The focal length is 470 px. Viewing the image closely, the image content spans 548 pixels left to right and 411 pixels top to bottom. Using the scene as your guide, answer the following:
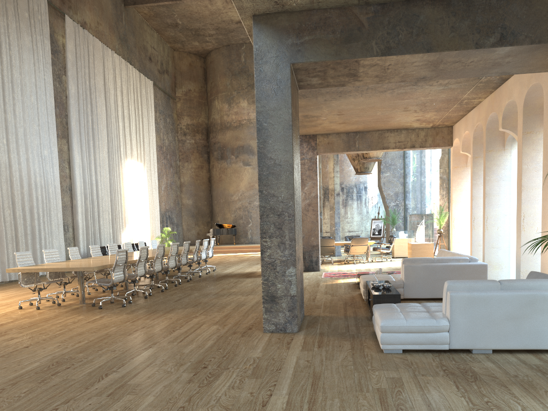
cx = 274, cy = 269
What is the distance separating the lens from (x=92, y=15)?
58.9ft

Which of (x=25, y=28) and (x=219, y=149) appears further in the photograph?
(x=219, y=149)

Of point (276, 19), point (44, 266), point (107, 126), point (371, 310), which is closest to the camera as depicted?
point (276, 19)

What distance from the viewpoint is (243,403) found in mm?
3595

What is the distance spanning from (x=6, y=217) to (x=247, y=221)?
1553cm

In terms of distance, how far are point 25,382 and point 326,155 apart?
23955 millimetres

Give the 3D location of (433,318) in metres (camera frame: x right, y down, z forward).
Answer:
(1.62, 0.50, 4.78)

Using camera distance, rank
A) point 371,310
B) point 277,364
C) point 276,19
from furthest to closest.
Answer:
point 371,310
point 276,19
point 277,364

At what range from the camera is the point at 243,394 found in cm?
378

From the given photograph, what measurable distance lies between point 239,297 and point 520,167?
547cm

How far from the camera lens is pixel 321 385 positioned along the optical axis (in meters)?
3.93

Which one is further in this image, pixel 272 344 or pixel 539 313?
pixel 272 344

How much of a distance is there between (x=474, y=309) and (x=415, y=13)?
11.2 ft

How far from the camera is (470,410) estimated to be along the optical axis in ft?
10.9

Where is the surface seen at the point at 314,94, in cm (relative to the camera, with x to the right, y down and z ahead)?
(79, -338, 914)

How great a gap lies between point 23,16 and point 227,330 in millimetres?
13045

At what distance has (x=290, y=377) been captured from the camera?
13.7ft

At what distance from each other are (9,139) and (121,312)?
827 centimetres

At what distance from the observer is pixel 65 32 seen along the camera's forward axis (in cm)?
1589

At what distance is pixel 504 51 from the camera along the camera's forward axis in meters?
5.43

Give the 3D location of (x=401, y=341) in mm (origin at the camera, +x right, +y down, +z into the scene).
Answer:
(1294, 733, 4786)

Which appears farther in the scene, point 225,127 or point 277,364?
point 225,127

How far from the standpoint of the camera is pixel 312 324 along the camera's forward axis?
6381 mm
